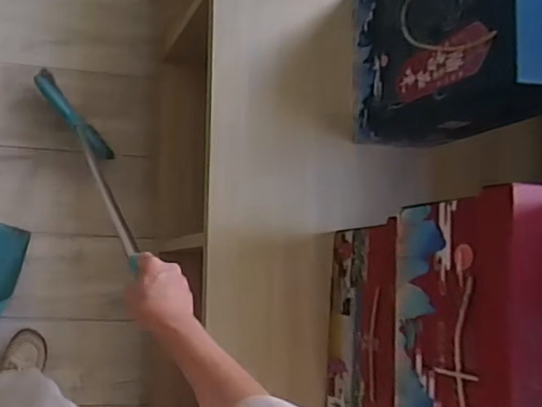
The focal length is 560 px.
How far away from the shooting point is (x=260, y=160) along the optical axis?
1.080m

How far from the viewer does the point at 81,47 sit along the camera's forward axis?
1.300 meters

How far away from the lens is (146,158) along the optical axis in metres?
1.379

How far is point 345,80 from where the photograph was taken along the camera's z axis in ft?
3.849

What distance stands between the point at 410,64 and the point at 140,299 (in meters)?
0.663

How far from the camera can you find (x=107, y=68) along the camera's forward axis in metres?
1.321

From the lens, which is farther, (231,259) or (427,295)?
(231,259)

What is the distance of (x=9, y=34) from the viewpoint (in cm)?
129.5

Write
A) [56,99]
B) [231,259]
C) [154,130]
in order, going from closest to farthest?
[231,259] < [56,99] < [154,130]

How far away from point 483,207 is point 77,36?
0.960m

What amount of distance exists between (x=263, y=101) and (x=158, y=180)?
39.5 cm

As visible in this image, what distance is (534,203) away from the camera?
74.3 cm

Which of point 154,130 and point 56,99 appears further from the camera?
point 154,130

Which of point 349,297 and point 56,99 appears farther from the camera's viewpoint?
point 56,99

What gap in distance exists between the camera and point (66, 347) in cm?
129.9

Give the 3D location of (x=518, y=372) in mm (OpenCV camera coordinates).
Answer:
(261, 193, 727)

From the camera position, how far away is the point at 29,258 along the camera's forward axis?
129.2 cm

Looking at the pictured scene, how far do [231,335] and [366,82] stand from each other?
1.744ft

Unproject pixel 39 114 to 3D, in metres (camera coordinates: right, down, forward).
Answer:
(-0.573, -0.222, 1.312)

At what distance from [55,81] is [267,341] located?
79.5 centimetres

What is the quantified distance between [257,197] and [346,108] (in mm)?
252

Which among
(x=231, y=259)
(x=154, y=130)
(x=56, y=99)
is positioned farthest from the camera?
(x=154, y=130)

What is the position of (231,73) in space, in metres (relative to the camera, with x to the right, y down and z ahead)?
(-0.084, -0.237, 1.067)
